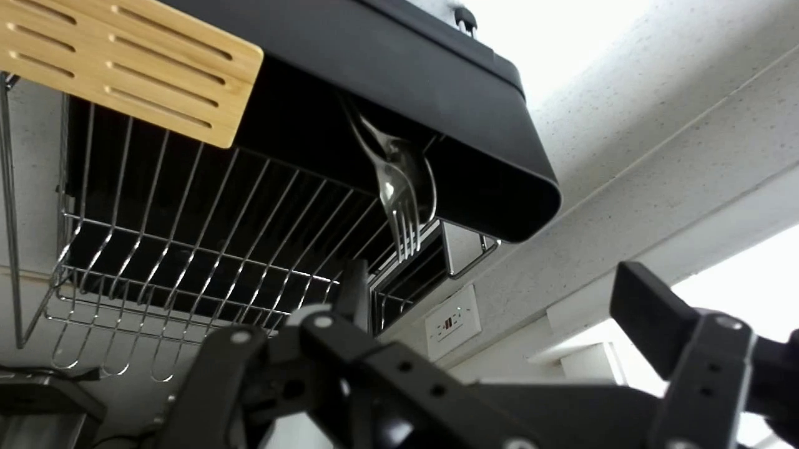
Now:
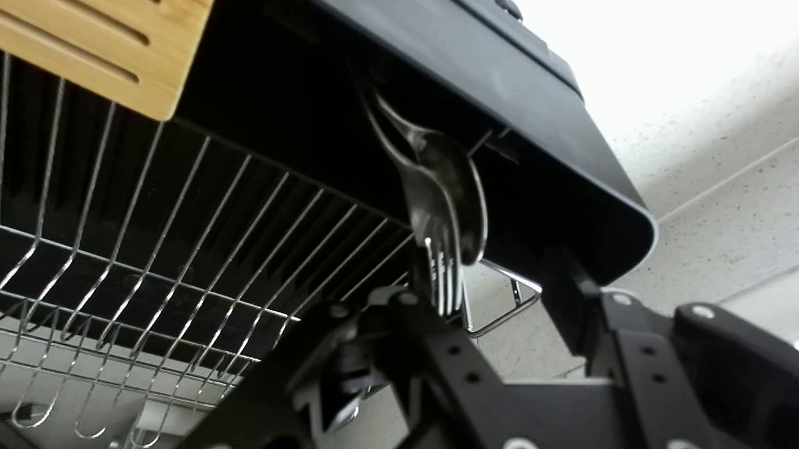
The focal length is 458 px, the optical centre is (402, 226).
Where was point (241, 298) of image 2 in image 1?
[272, 263]
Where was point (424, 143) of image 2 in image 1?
[391, 147]
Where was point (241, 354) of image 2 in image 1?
[275, 309]
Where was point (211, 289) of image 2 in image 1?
[248, 258]
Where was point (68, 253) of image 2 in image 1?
[137, 236]
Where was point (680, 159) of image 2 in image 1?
[627, 123]
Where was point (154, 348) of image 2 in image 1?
[203, 311]
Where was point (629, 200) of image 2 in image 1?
[542, 175]
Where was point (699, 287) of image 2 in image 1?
[647, 229]
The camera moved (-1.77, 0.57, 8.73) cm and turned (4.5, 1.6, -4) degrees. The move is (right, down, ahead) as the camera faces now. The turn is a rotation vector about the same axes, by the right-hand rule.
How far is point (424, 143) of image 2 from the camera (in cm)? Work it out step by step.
Match in image 1: (391, 147)
Lens distortion: small
Without the rotation = (391, 147) rotated by (-4.5, -1.6, 4) degrees = (383, 183)
Disparity in x = 383 − 424 = -41 px
Pixels from centre = 383 − 402 = -19 px
Depth = (focal length × move right − pixels from centre × move ahead) / disparity = (458 × (-1.77) − (-19) × 8.73) / (-41) = (-810.66 − (-165.87)) / (-41) = -644.79 / (-41) = 15.7 cm
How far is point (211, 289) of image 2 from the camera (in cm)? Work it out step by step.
Match in image 1: (248, 258)
Lens distortion: small
Without the rotation = (248, 258) rotated by (-4.5, -1.6, 4) degrees = (229, 283)
Disparity in x = 229 − 211 = 18 px
Pixels from centre = 229 − 402 = -173 px
Depth = (focal length × move right − pixels from centre × move ahead) / disparity = (458 × (-1.77) − (-173) × 8.73) / 18 = (-810.66 − (-1510.29)) / 18 = 699.63 / 18 = 38.9 cm
